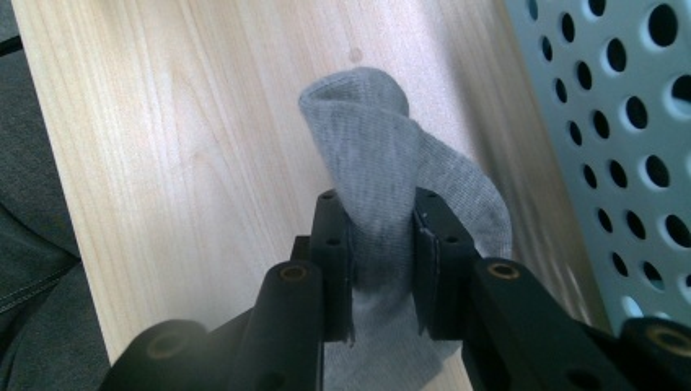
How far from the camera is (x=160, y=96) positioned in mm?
162

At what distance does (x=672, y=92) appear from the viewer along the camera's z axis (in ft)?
0.246

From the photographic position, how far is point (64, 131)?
0.550 ft

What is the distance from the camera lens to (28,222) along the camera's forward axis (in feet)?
0.893

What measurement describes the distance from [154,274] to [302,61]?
11.7cm

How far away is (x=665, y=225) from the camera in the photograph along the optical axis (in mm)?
88

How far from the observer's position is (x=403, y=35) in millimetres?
147

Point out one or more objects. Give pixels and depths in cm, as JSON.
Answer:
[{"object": "wooden table", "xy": [186, 139], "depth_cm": 16.0}, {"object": "grey sock", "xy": [391, 188], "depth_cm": 9.4}, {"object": "blue perforated basket", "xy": [636, 123], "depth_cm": 8.9}]

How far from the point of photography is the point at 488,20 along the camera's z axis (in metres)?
0.142

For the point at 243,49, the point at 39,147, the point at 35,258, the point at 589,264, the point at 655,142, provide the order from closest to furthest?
the point at 655,142 < the point at 589,264 < the point at 243,49 < the point at 39,147 < the point at 35,258

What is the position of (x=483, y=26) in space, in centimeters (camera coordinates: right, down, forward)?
(5.6, -6.8, 14.2)

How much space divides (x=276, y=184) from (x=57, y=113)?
11.3 cm

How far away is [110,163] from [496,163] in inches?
6.77

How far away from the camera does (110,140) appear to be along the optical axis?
0.540 ft

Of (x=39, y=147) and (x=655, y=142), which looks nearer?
(x=655, y=142)

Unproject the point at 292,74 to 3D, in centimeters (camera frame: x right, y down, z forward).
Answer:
(-2.3, -5.3, 15.4)

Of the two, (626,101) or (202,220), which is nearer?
(626,101)

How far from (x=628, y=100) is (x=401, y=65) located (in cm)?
8.2
